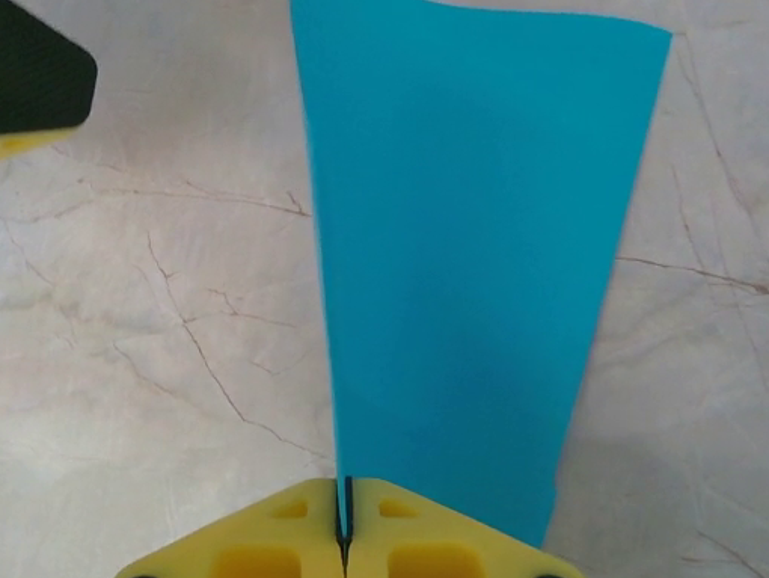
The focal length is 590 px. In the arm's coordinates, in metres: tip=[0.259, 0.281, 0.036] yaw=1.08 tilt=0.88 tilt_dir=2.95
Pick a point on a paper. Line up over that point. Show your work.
Paper: pixel (465, 257)
Going straight down, the gripper lands at: (391, 513)
Error right in the picture ≈ 0.020 m
Error up in the picture ≈ 0.050 m
Picture right, in the arm's axes = (cos(yaw), sin(yaw)) = (cos(1.08), sin(1.08)) = (0.471, 0.882)
Picture up, in the arm's axes = (-sin(yaw), cos(yaw)) = (-0.882, 0.471)
Move = error right * picture right + error up * picture up = 0.020 * (0.471, 0.882) + 0.050 * (-0.882, 0.471) = (-0.035, 0.041) m
New position = tip + move = (0.259, 0.281) + (-0.035, 0.041) = (0.224, 0.322) m
Length of the move = sqrt((-0.035)^2 + 0.041^2) = 0.054 m
Lined up before moving (within 0.02 m)? 0.054 >= 0.02, so no
